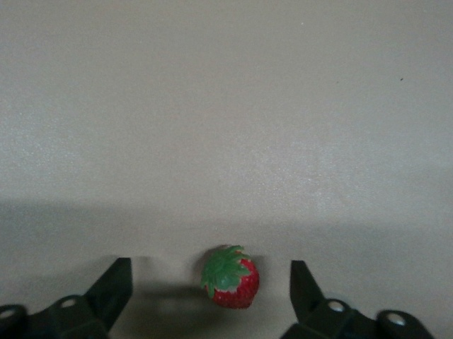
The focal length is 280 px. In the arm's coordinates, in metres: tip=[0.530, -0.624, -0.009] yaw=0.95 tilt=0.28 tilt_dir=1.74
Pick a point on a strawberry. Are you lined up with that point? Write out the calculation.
Strawberry: pixel (230, 275)
Where the gripper would land: (211, 275)
Error right in the picture ≈ 0.006 m
Error up in the picture ≈ 0.005 m
Picture right, in the arm's axes = (cos(yaw), sin(yaw)) = (cos(0.95), sin(0.95)) = (0.582, 0.813)
Picture up, in the arm's axes = (-sin(yaw), cos(yaw)) = (-0.813, 0.582)
Move = error right * picture right + error up * picture up = 0.006 * (0.582, 0.813) + 0.005 * (-0.813, 0.582) = (-0.001, 0.008) m
Goal = tip + move = (0.530, -0.624) + (-0.001, 0.008) = (0.529, -0.616) m
Distance to move = sqrt((-0.001)^2 + 0.008^2) = 0.008 m
Lined up (within 0.02 m)? 0.008 < 0.02, so yes
